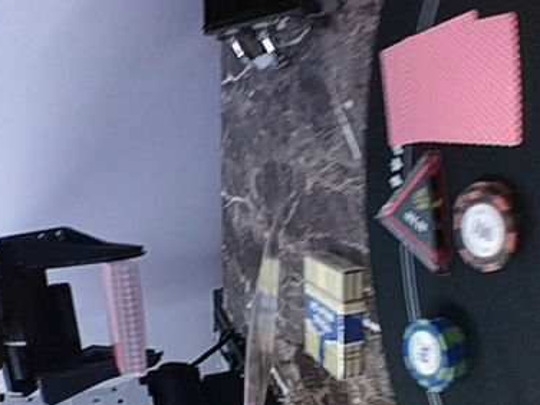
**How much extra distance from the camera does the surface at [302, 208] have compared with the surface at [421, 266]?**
6.7 in

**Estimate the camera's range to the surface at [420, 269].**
11.5 in

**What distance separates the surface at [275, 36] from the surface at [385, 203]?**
8.0 in

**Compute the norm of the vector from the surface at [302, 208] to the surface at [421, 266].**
7.2 in

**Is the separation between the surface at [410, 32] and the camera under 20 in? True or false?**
true

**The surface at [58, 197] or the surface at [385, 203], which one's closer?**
the surface at [385, 203]

